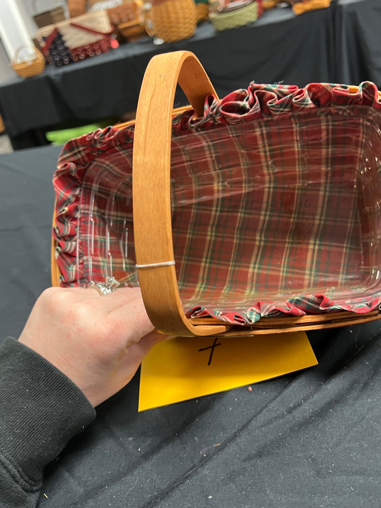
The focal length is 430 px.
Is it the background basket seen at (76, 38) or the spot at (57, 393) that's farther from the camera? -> the background basket seen at (76, 38)
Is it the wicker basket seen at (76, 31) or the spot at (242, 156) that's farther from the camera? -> the wicker basket seen at (76, 31)
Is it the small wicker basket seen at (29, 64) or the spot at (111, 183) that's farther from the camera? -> the small wicker basket seen at (29, 64)
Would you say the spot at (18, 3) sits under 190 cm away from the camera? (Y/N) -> N
